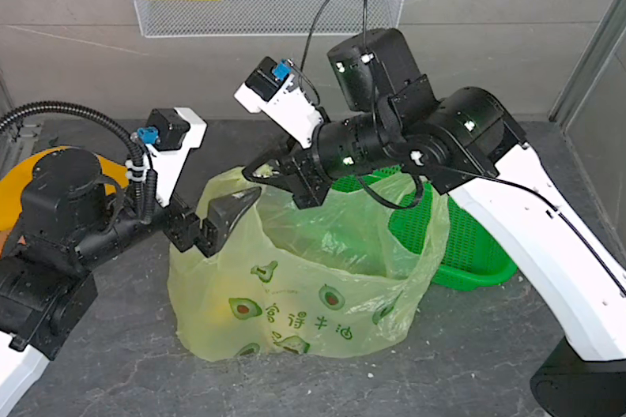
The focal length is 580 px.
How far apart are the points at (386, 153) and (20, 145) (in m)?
0.950
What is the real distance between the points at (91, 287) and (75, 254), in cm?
3.5
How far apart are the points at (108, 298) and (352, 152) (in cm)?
59.0
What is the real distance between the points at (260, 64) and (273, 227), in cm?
39.2
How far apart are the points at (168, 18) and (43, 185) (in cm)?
58.2
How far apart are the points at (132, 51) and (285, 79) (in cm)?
65.2
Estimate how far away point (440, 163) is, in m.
0.460
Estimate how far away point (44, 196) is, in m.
0.463
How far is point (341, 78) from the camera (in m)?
0.525
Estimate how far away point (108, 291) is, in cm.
98.1
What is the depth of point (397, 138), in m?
0.495
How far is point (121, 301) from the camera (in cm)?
97.3
